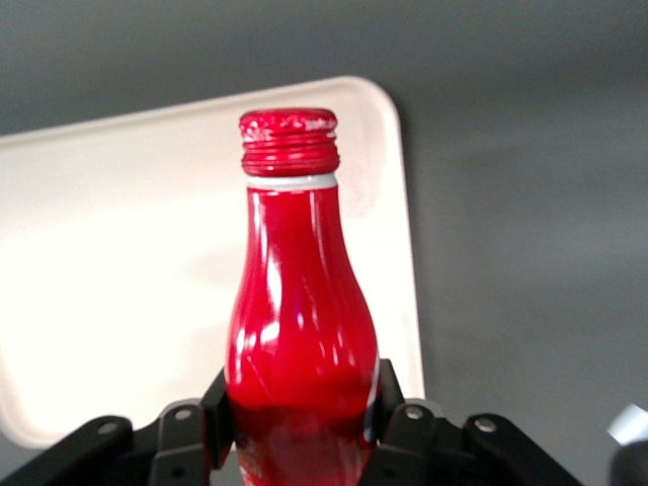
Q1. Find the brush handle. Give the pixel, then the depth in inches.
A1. I can't spot any brush handle.

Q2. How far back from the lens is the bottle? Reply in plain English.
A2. Somewhere near 4.4 inches.

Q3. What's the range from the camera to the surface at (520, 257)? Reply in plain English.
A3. About 10.4 inches.

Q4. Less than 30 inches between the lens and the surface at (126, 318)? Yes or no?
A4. yes

